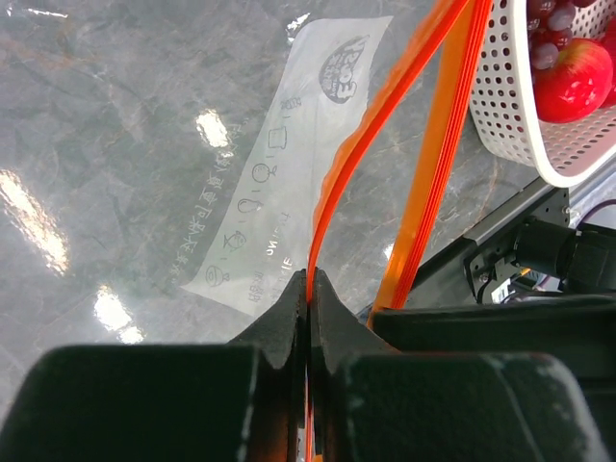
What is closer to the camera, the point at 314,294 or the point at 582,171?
the point at 314,294

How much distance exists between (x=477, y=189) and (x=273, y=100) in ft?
0.87

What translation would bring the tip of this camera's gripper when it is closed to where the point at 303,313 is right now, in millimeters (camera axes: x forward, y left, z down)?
(-46, 1, 4)

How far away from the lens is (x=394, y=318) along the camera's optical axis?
12.9 cm

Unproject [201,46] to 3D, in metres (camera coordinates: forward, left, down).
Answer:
(0.254, 0.076, -0.126)

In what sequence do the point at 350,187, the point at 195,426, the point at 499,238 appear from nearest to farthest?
the point at 195,426 < the point at 350,187 < the point at 499,238

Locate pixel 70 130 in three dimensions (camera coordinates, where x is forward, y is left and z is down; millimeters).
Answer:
(230, 150, -63)

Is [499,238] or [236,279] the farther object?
[499,238]

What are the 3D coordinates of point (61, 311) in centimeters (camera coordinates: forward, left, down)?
(25.4, 17.1, 5.3)

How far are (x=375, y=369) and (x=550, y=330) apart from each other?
4.16 inches

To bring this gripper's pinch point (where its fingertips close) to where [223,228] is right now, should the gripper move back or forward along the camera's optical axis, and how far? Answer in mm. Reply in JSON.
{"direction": "forward", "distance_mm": 145}

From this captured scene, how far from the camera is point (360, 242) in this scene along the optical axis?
36.6cm

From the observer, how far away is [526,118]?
30.9 centimetres

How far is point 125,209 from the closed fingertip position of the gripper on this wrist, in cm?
17.0

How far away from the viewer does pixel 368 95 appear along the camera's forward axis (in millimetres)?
325

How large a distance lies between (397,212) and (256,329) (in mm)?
309

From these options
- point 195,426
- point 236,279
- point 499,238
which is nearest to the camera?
point 195,426

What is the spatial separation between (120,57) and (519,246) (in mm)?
462

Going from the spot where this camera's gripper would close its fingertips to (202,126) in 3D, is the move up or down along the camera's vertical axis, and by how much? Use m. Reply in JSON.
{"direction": "up", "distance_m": 0.094}

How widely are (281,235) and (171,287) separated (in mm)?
96

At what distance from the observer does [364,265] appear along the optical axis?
0.38 meters

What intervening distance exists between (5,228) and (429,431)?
27.9 centimetres

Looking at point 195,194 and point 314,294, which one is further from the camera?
point 195,194

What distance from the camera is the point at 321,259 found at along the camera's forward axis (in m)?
0.35

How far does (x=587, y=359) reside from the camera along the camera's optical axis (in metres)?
0.11

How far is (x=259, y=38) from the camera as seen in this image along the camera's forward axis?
0.888 feet

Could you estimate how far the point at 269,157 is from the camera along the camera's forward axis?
0.30m
